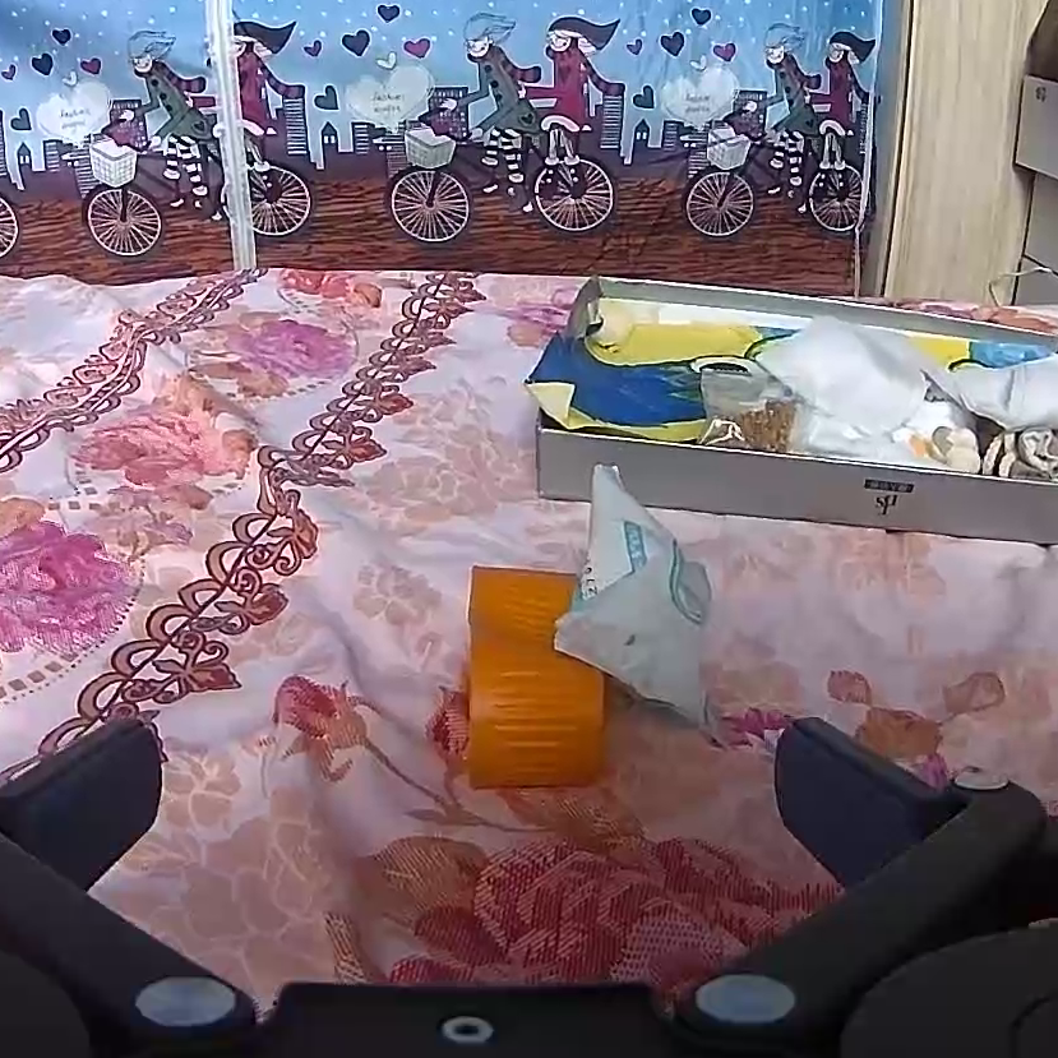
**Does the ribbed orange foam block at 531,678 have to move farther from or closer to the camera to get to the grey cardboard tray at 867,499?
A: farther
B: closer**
A

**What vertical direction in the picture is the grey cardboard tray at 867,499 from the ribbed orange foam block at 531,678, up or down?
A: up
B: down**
A

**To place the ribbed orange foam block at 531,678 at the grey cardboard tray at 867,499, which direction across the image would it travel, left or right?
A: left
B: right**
B

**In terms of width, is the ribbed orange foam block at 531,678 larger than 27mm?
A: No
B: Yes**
B

